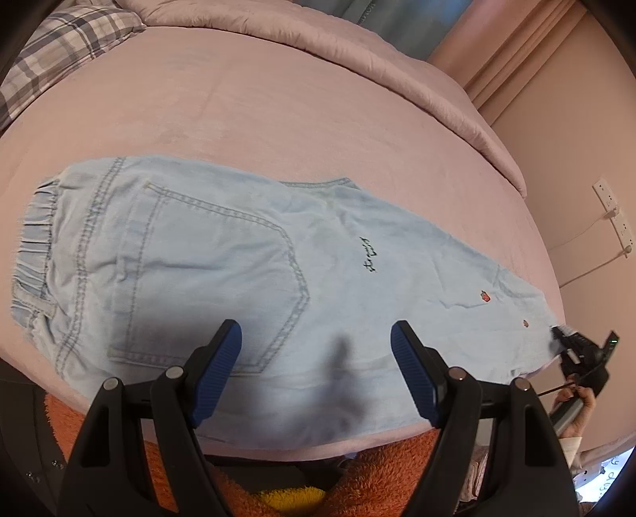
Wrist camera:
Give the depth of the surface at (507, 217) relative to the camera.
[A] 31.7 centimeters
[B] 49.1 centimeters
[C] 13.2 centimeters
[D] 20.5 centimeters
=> [B] 49.1 centimeters
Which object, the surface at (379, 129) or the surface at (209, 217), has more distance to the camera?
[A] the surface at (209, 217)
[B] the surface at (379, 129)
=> [B] the surface at (379, 129)
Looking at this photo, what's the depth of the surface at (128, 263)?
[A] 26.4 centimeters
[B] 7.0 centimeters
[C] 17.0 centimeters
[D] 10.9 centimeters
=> [D] 10.9 centimeters
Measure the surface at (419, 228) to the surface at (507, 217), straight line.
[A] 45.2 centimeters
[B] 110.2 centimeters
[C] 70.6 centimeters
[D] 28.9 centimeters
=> [A] 45.2 centimeters
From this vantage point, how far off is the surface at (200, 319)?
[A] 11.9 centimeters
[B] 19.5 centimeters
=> [A] 11.9 centimeters
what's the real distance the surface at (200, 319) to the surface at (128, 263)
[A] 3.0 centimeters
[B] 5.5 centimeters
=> [B] 5.5 centimeters
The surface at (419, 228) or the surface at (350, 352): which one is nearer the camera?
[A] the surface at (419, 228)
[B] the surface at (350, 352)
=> [B] the surface at (350, 352)
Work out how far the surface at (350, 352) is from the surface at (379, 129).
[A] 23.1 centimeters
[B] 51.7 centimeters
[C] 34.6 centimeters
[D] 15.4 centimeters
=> [C] 34.6 centimeters
